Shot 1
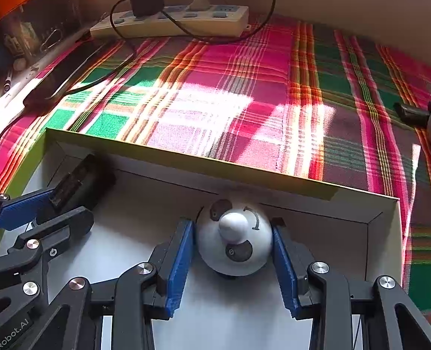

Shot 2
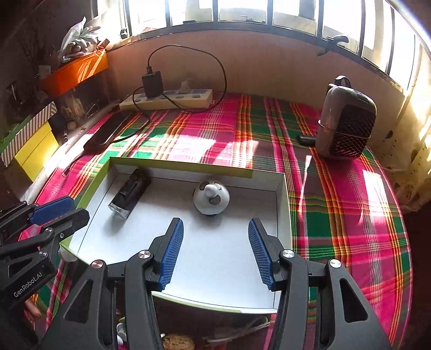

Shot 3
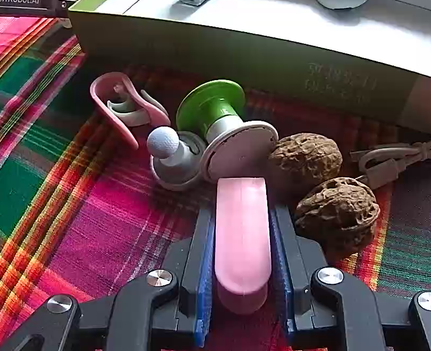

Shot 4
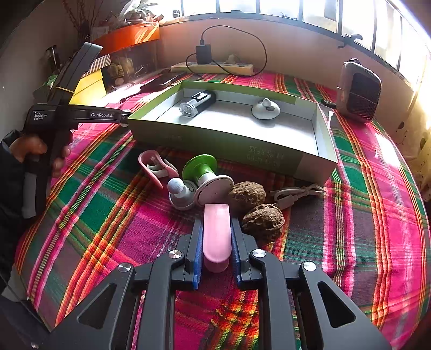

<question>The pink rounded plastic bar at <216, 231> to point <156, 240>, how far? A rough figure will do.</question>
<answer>0.05 metres.</answer>
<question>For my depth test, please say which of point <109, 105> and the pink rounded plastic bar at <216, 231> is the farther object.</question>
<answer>Point <109, 105>.</answer>
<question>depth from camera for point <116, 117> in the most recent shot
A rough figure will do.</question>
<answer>0.16 metres.</answer>
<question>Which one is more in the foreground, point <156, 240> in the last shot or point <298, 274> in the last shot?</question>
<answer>Point <298, 274> in the last shot.</answer>
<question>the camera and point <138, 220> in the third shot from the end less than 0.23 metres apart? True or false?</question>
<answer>True.</answer>
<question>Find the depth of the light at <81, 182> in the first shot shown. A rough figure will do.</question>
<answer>0.13 metres.</answer>
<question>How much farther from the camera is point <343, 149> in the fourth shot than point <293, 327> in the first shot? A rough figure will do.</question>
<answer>0.09 metres.</answer>
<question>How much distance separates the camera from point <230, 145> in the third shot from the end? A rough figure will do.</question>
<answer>0.27 metres.</answer>
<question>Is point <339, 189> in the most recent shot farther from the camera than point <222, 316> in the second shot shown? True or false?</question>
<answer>True.</answer>
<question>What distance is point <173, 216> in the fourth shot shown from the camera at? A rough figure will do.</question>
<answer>0.14 metres.</answer>
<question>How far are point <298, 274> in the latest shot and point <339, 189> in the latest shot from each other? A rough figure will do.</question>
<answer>0.13 metres.</answer>
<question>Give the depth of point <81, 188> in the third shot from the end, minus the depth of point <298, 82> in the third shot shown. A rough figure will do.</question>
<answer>0.07 metres.</answer>
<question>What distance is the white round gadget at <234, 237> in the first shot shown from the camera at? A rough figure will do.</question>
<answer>0.10 metres.</answer>
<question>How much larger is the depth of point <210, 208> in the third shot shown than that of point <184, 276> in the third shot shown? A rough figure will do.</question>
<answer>0.03 metres.</answer>
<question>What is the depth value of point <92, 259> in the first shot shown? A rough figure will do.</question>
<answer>0.12 metres.</answer>
